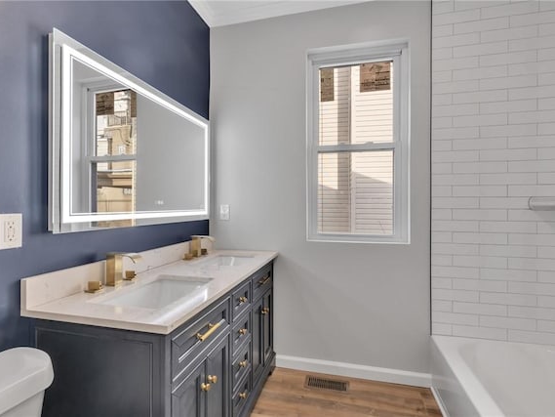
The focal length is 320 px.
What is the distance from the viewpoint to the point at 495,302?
212 centimetres

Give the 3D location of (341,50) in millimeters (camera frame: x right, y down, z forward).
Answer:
(492, -1213, 2454)

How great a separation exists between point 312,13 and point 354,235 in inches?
68.0

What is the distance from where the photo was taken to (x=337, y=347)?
239 cm

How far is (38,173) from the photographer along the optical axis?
1219mm

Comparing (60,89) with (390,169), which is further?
(390,169)

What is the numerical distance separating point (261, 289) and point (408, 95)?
175 centimetres

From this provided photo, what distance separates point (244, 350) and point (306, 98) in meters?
1.83

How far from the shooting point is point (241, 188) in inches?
101

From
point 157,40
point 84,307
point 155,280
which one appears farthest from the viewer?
point 157,40

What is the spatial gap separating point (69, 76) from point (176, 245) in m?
1.16

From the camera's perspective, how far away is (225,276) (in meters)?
1.65

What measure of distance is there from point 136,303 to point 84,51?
1.16 metres

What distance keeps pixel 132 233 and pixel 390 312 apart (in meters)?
1.81

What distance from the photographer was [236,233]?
2.58 meters

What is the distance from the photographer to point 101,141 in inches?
59.2

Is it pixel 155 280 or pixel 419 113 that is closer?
pixel 155 280

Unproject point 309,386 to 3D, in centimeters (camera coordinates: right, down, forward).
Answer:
(22, 124, 223)

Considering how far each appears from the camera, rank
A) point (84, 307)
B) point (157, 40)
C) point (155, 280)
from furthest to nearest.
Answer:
point (157, 40) → point (155, 280) → point (84, 307)

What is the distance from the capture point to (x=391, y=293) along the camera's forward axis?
2.30 metres

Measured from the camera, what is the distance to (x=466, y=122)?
2160 millimetres

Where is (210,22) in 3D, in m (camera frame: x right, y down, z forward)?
(-0.56, -1.52, 2.60)

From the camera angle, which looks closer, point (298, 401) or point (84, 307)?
point (84, 307)
